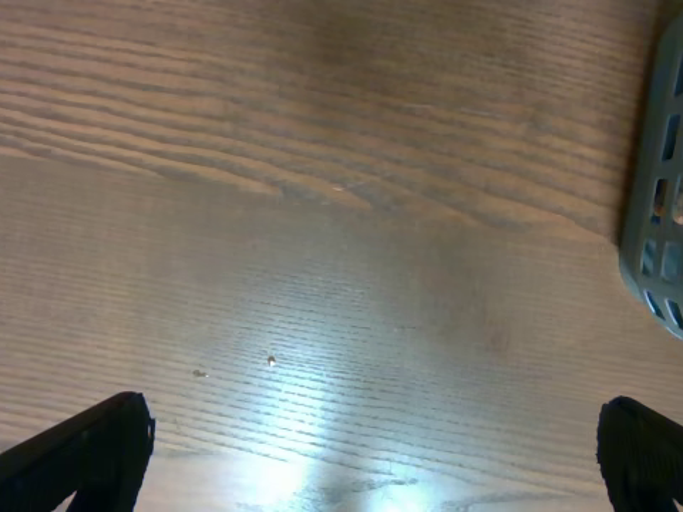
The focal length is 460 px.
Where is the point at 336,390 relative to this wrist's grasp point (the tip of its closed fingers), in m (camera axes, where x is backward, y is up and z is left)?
(-0.221, -0.058, 0.009)

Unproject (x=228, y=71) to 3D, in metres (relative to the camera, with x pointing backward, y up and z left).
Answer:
(-0.298, 0.117, 0.071)

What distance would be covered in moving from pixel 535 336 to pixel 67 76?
349 mm

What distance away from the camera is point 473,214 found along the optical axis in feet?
0.988

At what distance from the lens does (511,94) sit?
293mm

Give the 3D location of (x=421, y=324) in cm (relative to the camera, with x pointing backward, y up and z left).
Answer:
(-31.0, -4.7, -5.5)

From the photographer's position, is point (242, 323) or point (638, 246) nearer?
point (638, 246)

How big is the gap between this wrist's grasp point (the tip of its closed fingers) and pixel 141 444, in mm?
47

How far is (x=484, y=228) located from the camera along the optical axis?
0.991 feet

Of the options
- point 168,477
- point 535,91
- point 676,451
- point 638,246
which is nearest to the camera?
point 676,451

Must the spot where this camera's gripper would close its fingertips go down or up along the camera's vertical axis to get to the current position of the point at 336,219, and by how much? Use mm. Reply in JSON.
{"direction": "up", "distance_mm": 58}

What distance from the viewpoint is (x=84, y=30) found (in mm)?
298

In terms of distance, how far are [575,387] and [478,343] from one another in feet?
0.251

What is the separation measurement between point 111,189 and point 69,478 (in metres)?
0.266

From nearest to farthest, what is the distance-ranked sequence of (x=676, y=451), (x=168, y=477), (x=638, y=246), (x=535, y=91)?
(x=676, y=451), (x=638, y=246), (x=535, y=91), (x=168, y=477)

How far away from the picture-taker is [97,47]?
0.980 ft

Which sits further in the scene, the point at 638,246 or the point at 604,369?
the point at 604,369

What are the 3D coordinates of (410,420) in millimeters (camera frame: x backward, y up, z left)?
(-317, -114, -48)

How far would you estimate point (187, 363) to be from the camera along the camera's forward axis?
1.043 ft

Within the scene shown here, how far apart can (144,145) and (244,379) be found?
0.166m

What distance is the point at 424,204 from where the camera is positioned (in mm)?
302

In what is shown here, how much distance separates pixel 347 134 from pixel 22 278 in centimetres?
23.3

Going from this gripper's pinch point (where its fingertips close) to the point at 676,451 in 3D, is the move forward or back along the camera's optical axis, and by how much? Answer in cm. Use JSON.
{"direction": "back", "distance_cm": 2.9}

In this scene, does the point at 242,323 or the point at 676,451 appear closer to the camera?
the point at 676,451

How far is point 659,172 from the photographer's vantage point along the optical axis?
252 mm

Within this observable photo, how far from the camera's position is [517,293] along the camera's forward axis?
305mm

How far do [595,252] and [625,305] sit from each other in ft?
0.141
